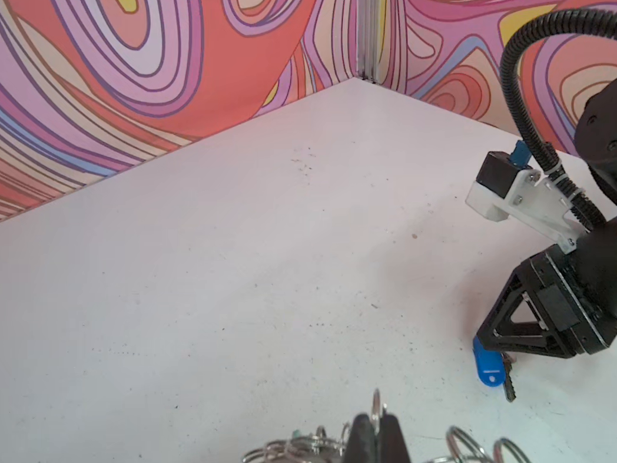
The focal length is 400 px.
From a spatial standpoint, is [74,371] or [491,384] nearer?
[491,384]

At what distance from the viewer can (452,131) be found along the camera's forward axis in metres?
0.636

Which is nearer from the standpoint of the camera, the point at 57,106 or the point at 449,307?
the point at 449,307

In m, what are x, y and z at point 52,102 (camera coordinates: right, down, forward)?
(-0.316, -0.154, 0.557)

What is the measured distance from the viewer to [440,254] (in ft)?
1.408

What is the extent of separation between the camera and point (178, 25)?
60.9cm

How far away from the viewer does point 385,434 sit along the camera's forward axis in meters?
0.084

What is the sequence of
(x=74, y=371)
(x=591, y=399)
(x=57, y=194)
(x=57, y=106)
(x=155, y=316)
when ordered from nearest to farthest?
(x=591, y=399) → (x=74, y=371) → (x=155, y=316) → (x=57, y=106) → (x=57, y=194)

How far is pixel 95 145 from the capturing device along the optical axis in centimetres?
60.8

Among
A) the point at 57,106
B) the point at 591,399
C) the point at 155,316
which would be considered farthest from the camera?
the point at 57,106

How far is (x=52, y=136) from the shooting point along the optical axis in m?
0.573

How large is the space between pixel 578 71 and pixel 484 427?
55.7cm

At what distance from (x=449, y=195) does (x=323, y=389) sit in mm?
301

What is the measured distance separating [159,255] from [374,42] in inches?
24.99

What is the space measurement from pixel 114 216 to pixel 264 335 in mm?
270

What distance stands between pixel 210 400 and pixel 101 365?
0.105 m

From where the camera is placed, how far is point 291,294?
0.410 meters

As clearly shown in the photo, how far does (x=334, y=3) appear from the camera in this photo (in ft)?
2.510

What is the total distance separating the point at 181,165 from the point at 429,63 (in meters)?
0.511

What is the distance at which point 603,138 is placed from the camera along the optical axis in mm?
185

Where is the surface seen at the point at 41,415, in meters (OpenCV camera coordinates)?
(-0.199, 0.131, 0.347)

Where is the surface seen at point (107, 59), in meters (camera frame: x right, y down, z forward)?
(-0.261, -0.217, 0.574)

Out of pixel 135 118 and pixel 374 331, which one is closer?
pixel 374 331
